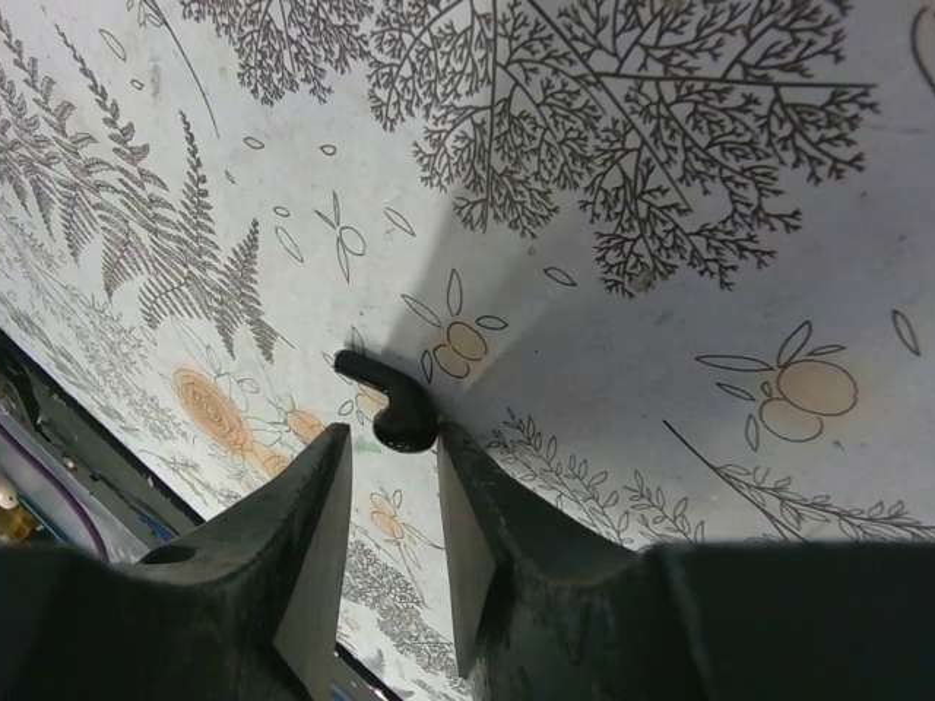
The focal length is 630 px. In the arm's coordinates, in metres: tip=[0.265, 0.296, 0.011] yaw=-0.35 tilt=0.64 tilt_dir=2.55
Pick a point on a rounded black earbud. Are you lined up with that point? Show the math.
Rounded black earbud: at (403, 424)
Spot straight below the gripper: (395, 435)
Gap right in the picture ~ 0.002 m
Gap up in the picture ~ 0.004 m
Picture right, in the arm's axes = (cos(yaw), sin(yaw)) = (cos(-0.35), sin(-0.35)) = (0.939, -0.343)
Picture up, in the arm's axes = (-sin(yaw), cos(yaw)) = (0.343, 0.939)
Move = gap right * picture right + gap up * picture up = 0.002 * (0.939, -0.343) + 0.004 * (0.343, 0.939) = (0.003, 0.003) m
Target = tip + move = (0.265, 0.296) + (0.003, 0.003) = (0.268, 0.299) m
Distance to move = sqrt(0.003**2 + 0.003**2) = 0.004 m
Lined up (within 0.02 m)? 0.004 < 0.02, so yes
